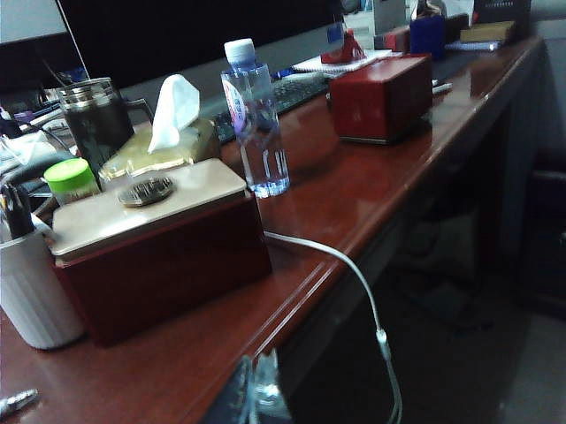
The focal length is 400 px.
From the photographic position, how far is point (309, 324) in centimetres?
33.7

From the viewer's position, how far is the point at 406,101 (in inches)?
23.45

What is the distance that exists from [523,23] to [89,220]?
1.26 m

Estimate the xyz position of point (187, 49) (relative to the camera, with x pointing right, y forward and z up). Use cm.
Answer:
(-17.7, 71.3, 28.4)

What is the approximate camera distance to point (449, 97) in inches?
30.01

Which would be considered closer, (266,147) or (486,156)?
(266,147)

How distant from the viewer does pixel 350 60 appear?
1.09m

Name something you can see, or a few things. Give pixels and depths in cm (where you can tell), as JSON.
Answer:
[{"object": "pen holder", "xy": [31, 286], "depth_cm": 30.3}, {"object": "water bottle", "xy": [257, 124]}, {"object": "white cable", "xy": [365, 284]}, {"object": "dark red box", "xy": [160, 256], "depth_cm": 31.7}]

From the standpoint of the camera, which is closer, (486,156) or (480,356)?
(480,356)

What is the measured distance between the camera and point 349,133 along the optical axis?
615 mm

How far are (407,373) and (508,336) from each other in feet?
1.06

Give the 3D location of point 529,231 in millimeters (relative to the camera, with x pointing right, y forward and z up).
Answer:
(705, 1183, -62)

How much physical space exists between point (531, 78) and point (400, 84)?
80.9 cm

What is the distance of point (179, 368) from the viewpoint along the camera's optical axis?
0.970 feet

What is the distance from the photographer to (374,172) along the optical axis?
53.1cm

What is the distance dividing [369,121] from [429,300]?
931 mm

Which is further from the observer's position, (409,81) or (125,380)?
(409,81)

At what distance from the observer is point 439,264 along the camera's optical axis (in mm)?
1384
